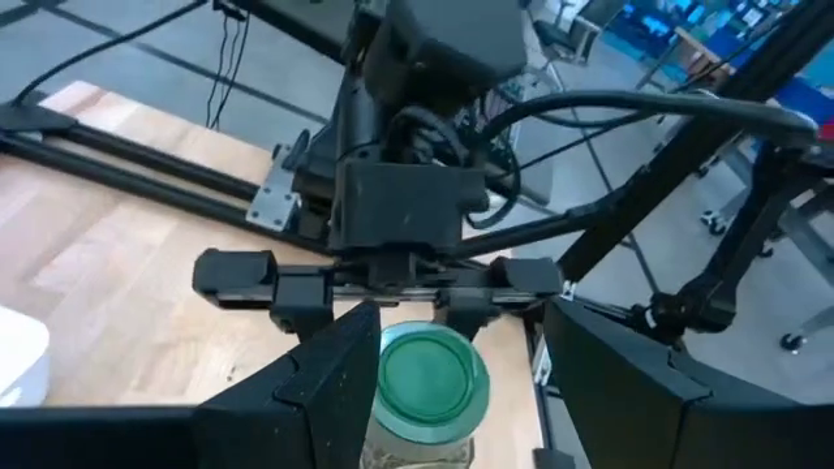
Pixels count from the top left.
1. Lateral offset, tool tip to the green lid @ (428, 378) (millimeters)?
left by 8
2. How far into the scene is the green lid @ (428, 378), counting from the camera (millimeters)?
135
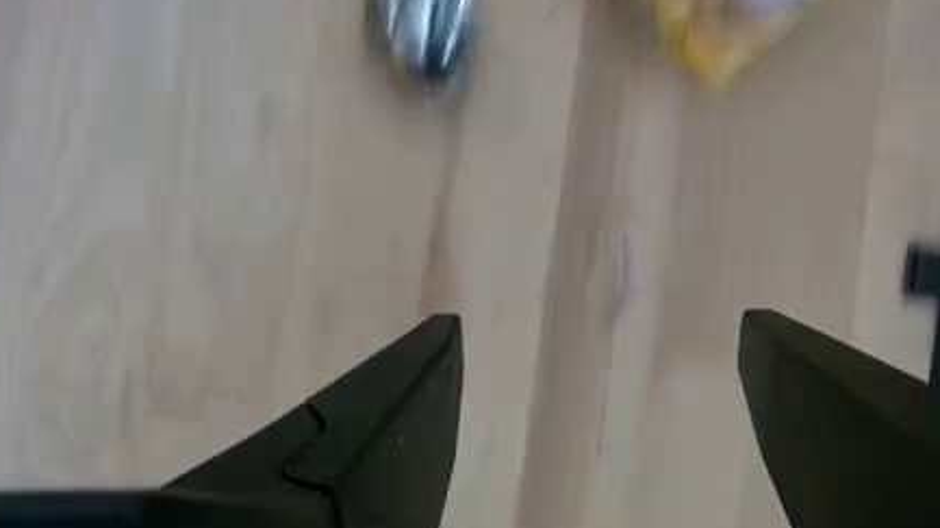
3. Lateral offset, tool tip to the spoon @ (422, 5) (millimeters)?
left by 48
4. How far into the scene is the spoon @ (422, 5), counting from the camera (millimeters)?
239
